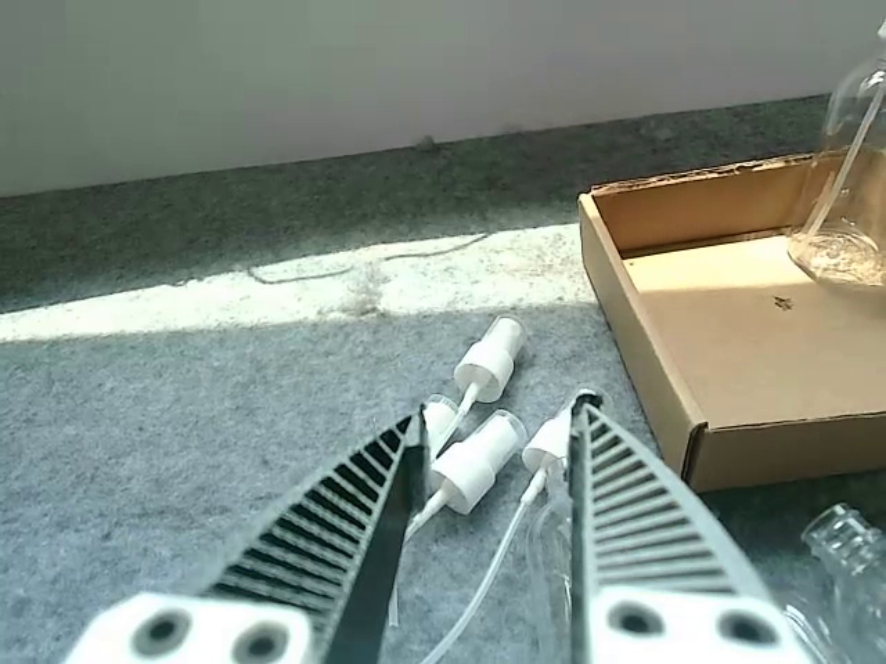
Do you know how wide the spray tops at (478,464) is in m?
0.019
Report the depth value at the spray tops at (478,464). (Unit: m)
0.237
